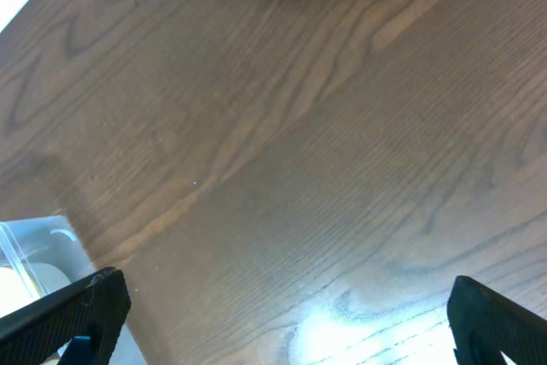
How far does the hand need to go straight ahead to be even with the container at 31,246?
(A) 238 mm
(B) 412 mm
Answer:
A
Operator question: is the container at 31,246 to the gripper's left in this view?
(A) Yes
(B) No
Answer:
A
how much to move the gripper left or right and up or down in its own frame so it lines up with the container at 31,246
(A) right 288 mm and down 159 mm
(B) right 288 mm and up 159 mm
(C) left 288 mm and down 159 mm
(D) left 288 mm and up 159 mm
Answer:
C
